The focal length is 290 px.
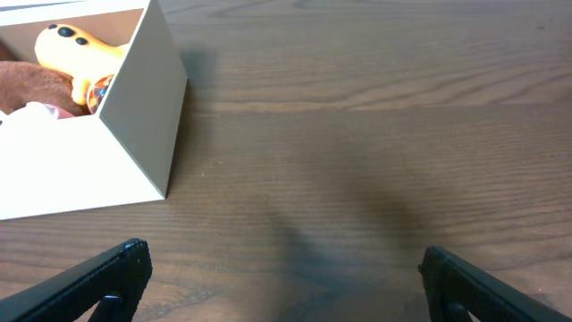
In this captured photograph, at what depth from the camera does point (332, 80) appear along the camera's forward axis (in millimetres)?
340

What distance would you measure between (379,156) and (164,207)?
0.20 meters

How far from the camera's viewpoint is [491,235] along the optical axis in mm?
211

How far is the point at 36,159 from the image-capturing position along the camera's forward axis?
20.0cm

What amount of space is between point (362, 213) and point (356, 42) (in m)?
0.26

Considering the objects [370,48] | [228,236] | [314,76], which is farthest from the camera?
[370,48]

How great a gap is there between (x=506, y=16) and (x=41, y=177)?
0.56 metres

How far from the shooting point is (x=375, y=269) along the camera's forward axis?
0.668 feet

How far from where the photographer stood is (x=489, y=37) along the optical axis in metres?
0.37

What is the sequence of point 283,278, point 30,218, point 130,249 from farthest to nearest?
1. point 30,218
2. point 283,278
3. point 130,249

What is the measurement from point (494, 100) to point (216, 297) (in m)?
0.32

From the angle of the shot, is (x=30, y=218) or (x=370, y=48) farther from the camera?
(x=370, y=48)

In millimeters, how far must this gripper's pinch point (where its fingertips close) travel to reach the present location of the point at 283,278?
121

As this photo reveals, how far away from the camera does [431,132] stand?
27.8 cm

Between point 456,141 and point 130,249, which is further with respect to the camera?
point 456,141

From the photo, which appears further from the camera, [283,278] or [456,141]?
[456,141]

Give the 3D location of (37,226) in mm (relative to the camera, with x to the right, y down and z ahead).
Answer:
(-214, 58, 249)

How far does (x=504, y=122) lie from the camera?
0.909ft

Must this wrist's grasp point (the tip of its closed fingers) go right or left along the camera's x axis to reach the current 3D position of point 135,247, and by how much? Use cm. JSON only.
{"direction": "left", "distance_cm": 4.7}

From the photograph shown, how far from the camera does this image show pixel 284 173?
10.32 inches

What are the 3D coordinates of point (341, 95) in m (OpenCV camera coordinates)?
(0.065, -0.072, 0.323)

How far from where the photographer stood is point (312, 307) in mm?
192

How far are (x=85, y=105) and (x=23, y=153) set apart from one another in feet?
0.29

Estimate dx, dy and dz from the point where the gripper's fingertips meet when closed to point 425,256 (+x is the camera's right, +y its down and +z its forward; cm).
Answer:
(4.7, -0.3, 0.0)

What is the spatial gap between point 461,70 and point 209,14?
382 mm

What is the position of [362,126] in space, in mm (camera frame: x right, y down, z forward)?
(79, -33, 290)

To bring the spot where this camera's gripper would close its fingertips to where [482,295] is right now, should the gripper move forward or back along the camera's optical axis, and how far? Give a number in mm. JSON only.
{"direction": "back", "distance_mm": 27}
